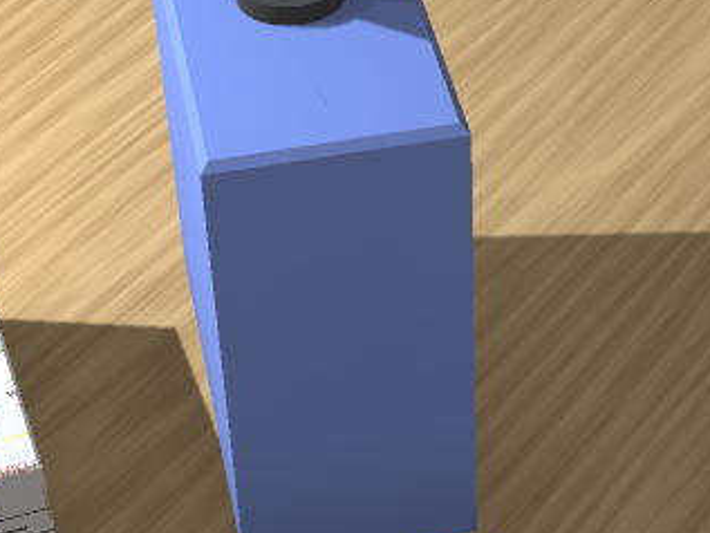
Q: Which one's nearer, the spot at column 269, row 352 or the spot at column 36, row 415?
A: the spot at column 269, row 352
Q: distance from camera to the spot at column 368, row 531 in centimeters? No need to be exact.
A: 54 cm
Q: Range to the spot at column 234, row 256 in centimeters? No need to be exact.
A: 48 cm
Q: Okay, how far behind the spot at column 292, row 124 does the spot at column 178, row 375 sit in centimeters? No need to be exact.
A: 13 cm
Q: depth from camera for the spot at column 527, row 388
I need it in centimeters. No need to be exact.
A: 58 cm
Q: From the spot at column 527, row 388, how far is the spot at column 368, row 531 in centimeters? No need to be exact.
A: 7 cm
